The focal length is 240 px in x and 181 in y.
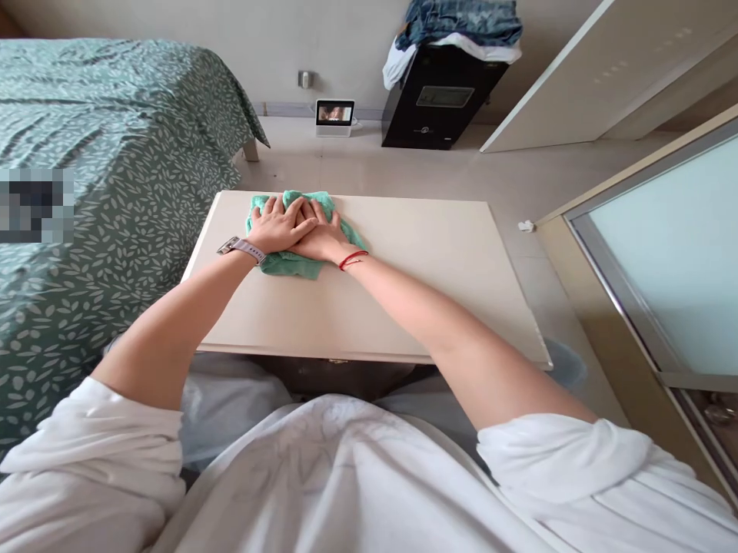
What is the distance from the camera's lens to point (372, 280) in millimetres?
317

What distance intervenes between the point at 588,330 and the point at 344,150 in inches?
69.43

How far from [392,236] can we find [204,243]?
338mm

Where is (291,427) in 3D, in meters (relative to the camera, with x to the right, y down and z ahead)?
(-0.084, 0.220, 0.245)

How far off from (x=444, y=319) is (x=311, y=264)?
0.708 feet

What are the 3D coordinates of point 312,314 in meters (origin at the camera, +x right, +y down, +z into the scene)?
(-0.083, 0.075, 0.342)

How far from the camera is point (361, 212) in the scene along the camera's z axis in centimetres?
47.3

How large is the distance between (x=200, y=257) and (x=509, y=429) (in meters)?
0.43

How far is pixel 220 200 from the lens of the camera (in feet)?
1.35

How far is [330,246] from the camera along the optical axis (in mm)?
364

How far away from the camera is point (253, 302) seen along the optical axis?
330 millimetres

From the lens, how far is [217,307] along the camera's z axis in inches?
9.84

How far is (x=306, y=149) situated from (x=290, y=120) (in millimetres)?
290

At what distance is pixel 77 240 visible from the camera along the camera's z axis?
311mm

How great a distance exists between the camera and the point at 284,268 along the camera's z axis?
0.36 metres

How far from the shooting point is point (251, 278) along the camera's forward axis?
1.140ft

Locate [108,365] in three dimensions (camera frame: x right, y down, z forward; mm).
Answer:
(-208, 96, 146)
